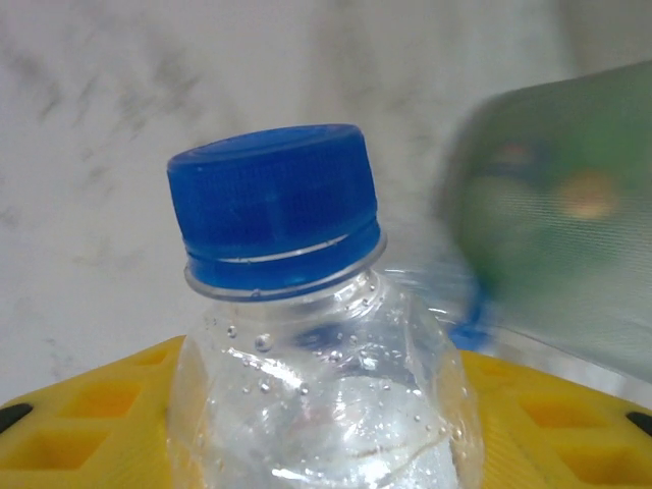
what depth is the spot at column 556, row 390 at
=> 7 centimeters
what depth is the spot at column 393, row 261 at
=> 30 centimeters
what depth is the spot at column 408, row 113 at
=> 29 centimeters
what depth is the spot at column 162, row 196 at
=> 20 centimeters
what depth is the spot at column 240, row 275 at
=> 9 centimeters
